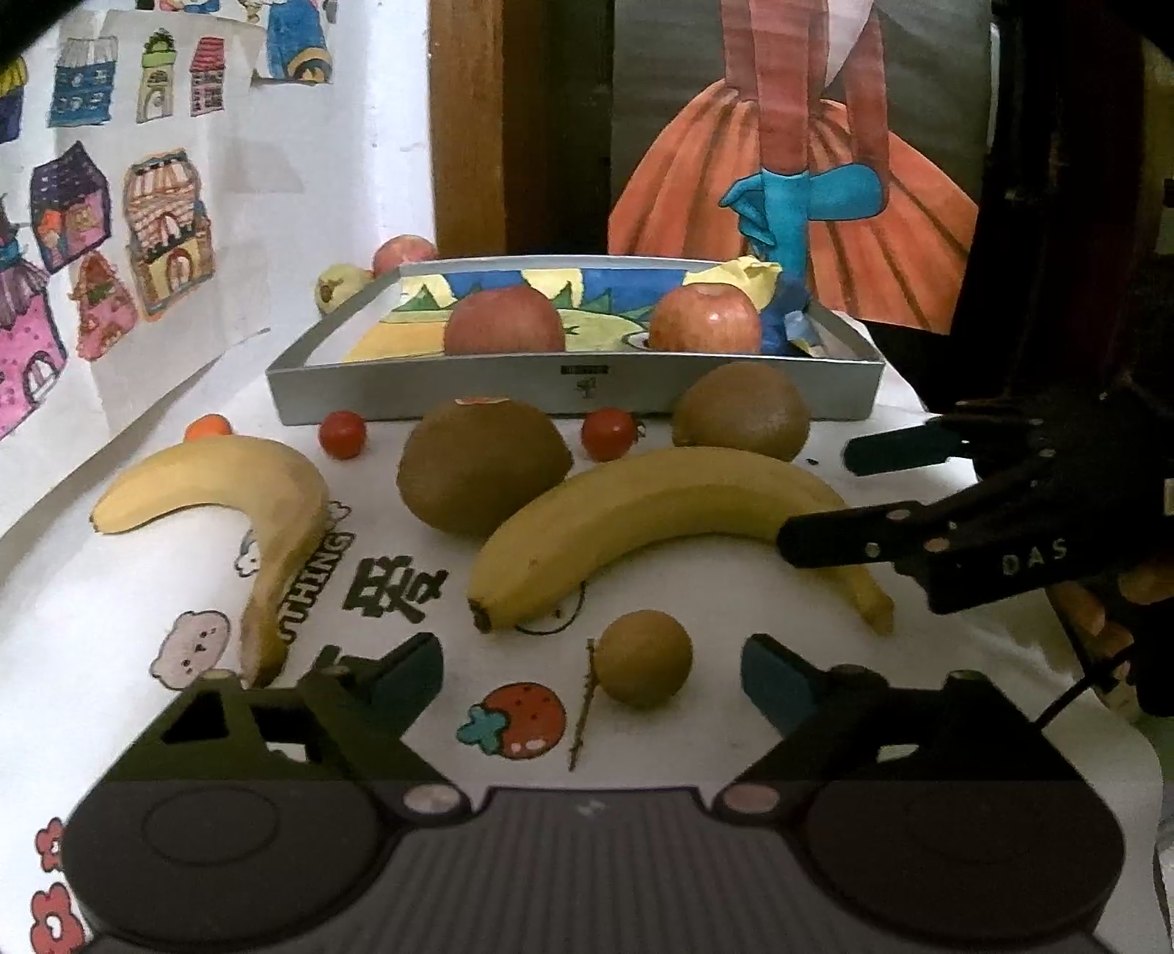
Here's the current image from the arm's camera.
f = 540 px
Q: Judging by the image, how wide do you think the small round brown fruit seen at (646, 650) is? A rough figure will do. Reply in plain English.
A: Measured across, the small round brown fruit seen at (646, 650) comes to 1in.
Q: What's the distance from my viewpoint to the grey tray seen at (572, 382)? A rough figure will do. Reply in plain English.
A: The grey tray seen at (572, 382) appears at a camera distance of 11in.
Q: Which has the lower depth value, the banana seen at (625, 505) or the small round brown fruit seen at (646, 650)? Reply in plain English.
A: Of the small round brown fruit seen at (646, 650) and the banana seen at (625, 505), the one nearer the lens is the small round brown fruit.
